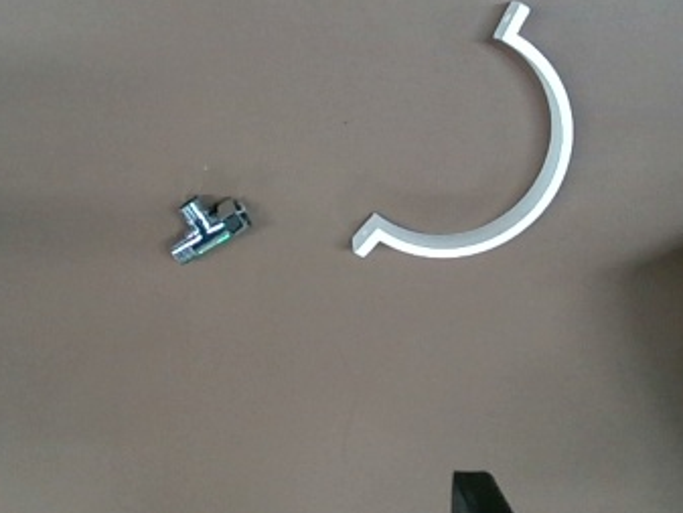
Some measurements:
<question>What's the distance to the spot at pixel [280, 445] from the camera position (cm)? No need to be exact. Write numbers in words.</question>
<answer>sixty-one centimetres</answer>
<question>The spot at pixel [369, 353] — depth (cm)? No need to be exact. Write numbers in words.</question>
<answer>fifty-nine centimetres</answer>
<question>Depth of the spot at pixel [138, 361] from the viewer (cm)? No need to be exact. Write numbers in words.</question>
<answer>fifty-eight centimetres</answer>
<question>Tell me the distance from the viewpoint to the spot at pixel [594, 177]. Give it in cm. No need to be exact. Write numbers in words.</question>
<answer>fifty-five centimetres</answer>
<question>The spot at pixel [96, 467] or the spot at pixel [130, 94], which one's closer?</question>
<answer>the spot at pixel [130, 94]</answer>
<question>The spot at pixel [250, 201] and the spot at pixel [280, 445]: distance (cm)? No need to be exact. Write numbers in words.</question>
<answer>twenty centimetres</answer>
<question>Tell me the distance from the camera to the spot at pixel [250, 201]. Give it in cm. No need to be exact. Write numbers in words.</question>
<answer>fifty-four centimetres</answer>
